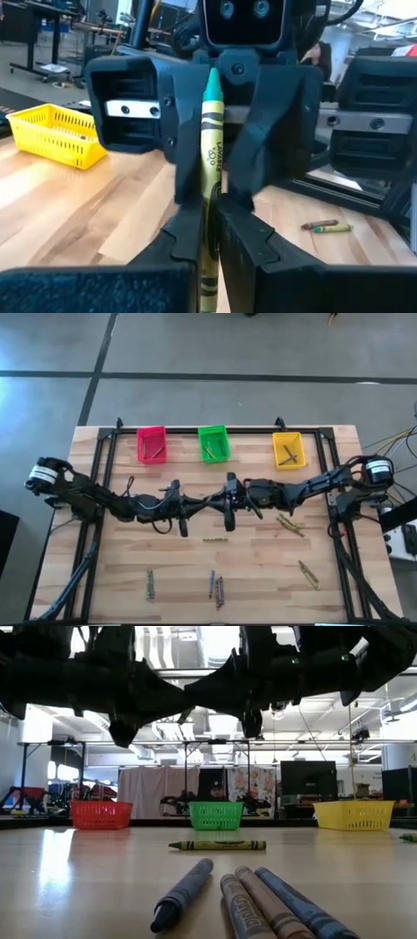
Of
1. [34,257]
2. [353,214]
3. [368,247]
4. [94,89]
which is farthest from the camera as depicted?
[353,214]

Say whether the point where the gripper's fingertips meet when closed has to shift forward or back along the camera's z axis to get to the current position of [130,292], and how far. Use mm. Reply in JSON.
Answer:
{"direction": "back", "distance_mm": 75}

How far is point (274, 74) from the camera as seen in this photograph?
139mm

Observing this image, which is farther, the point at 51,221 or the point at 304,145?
the point at 51,221

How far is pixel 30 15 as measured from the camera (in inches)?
135.11

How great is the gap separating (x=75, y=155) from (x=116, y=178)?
0.237 feet

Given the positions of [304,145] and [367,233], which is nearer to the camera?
[304,145]

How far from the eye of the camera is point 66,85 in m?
3.674

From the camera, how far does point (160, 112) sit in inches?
6.45

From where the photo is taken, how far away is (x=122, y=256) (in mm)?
302

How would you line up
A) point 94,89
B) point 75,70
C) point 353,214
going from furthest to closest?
point 75,70 → point 353,214 → point 94,89

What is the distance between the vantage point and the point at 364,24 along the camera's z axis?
4.078 meters

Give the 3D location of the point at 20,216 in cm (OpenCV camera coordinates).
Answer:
(-22.1, 7.0, 31.0)

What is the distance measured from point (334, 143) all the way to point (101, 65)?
143 millimetres

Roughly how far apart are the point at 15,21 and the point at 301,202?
15.600 feet

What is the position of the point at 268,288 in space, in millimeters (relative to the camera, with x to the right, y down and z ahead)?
(11, 25, 54)

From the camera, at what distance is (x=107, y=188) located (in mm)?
410

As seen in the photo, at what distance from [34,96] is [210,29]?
11.642ft

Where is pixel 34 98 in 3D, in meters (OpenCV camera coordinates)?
(-1.955, -0.650, 2.986)

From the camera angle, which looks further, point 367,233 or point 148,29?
point 148,29

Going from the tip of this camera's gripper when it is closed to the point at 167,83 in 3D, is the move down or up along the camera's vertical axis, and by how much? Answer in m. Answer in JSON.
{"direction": "up", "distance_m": 0.060}

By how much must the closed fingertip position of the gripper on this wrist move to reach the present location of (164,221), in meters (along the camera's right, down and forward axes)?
(-0.061, 0.069, 0.268)

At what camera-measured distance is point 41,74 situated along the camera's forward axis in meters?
3.642

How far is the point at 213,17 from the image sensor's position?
0.163 metres

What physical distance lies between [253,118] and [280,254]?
74mm

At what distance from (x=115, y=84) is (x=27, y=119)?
0.372 m

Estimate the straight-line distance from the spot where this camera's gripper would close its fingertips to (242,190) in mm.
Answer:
15
